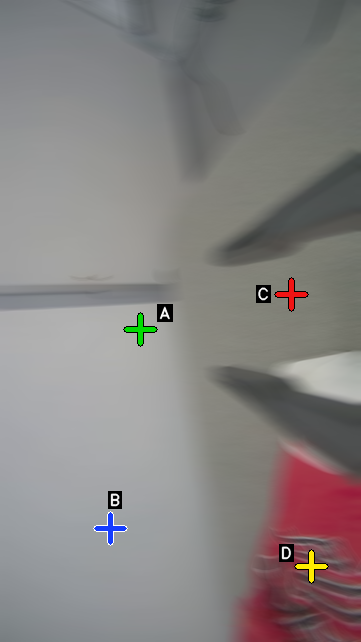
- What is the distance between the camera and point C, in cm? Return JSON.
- {"estimate_cm": 24.4}
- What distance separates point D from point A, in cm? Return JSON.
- {"estimate_cm": 50.8}
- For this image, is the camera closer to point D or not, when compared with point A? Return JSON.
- {"estimate": true}
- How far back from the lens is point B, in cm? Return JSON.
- {"estimate_cm": 47.8}
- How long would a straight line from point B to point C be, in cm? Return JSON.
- {"estimate_cm": 55.6}
